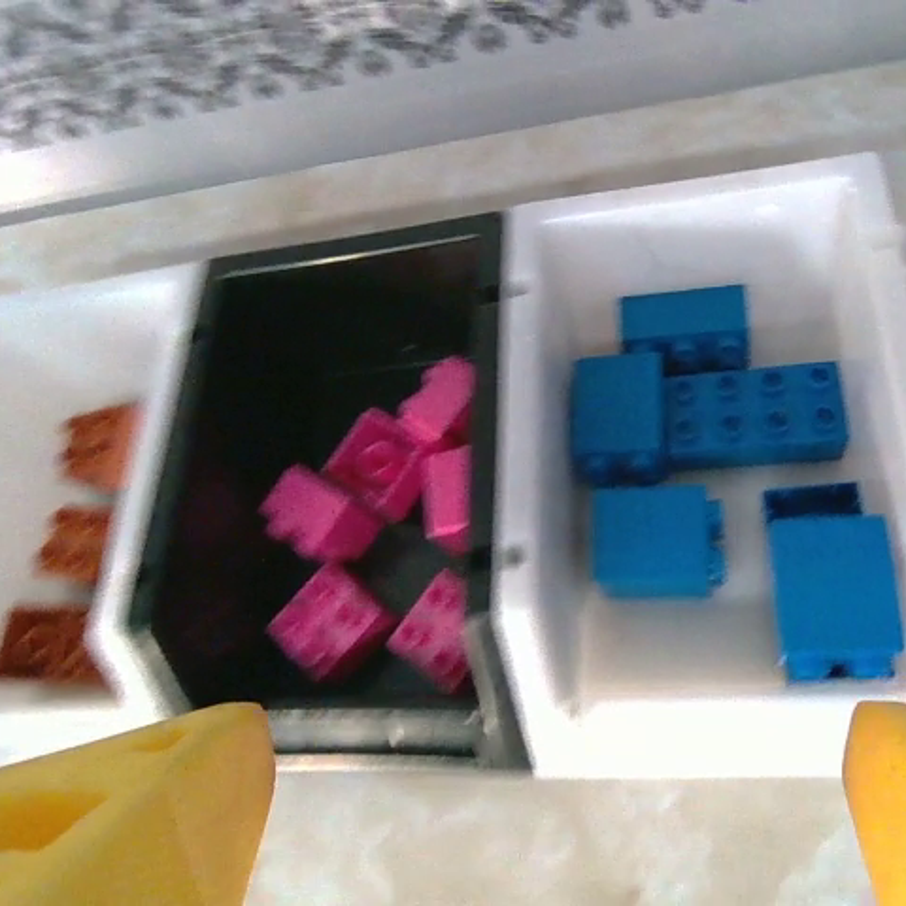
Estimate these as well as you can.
From the jaws, the magenta brick @ (376,461) is off to the left as seen in the photo.
the on-screen vertical direction for getting the pink brick @ (331,627) to the magenta brick @ (376,461) is up
The sideways direction that takes the gripper toward the pink brick @ (331,627) is left.
